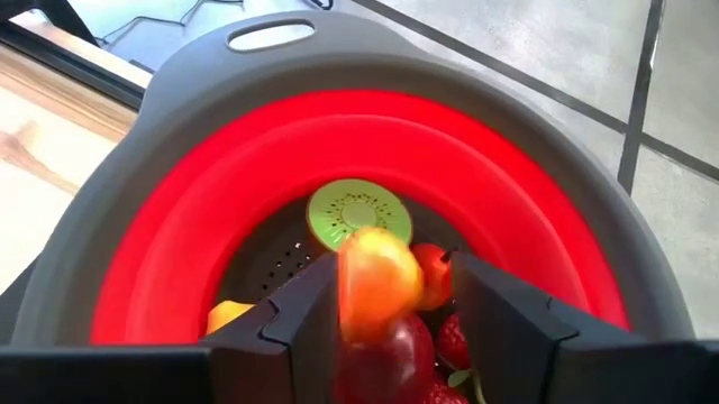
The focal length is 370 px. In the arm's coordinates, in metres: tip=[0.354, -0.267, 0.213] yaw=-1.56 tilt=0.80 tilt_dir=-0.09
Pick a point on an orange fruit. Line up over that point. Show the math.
Orange fruit: at (376, 279)
Spot straight below the gripper: (395, 275)
Gap right in the image ≈ -0.006 m
Gap up in the image ≈ -0.002 m
Image right, in the arm's axes = (cos(yaw), sin(yaw)) = (cos(-1.56), sin(-1.56)) = (0.011, -1.000)
Image up, in the arm's axes = (-sin(yaw), cos(yaw)) = (1.000, 0.011)
Move = gap right × image right + gap up × image up = -0.006 × (0.011, -1.000) + (-0.002) × (1.000, 0.011) = (-0.002, 0.006) m
Target = tip + move = (0.354, -0.267) + (-0.002, 0.006) = (0.352, -0.261) m
Distance to move = √((-0.002)² + 0.006²) = 0.006 m
Lined up before the move (within 0.02 m)? 0.006 < 0.02, so yes
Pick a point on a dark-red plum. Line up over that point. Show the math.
Dark-red plum: at (392, 350)
Spot straight below the gripper: (395, 275)
Gap right in the image ≈ 0.003 m
Gap up in the image ≈ -0.022 m
Image right, in the arm's axes = (cos(yaw), sin(yaw)) = (cos(-1.56), sin(-1.56)) = (0.011, -1.000)
Image up, in the arm's axes = (-sin(yaw), cos(yaw)) = (1.000, 0.011)
Move = gap right × image right + gap up × image up = 0.003 × (0.011, -1.000) + (-0.022) × (1.000, 0.011) = (-0.022, -0.003) m
Target = tip + move = (0.354, -0.267) + (-0.022, -0.003) = (0.332, -0.270) m
Distance to move = √((-0.022)² + (-0.003)²) = 0.022 m
Lined up before the move (within 0.02 m)? 0.022 ≥ 0.02, so no
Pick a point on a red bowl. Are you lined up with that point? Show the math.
Red bowl: at (202, 202)
Spot straight below the gripper: (395, 275)
Gap right in the image ≈ -0.073 m
Gap up in the image ≈ 0.031 m
Image right, in the arm's axes = (cos(yaw), sin(yaw)) = (cos(-1.56), sin(-1.56)) = (0.011, -1.000)
Image up, in the arm's axes = (-sin(yaw), cos(yaw)) = (1.000, 0.011)
Move = gap right × image right + gap up × image up = -0.073 × (0.011, -1.000) + 0.031 × (1.000, 0.011) = (0.030, 0.073) m
Target = tip + move = (0.354, -0.267) + (0.030, 0.073) = (0.384, -0.194) m
Distance to move = √(0.030² + 0.073²) = 0.079 m
Lined up (within 0.02 m)? 0.079 ≥ 0.02, so no
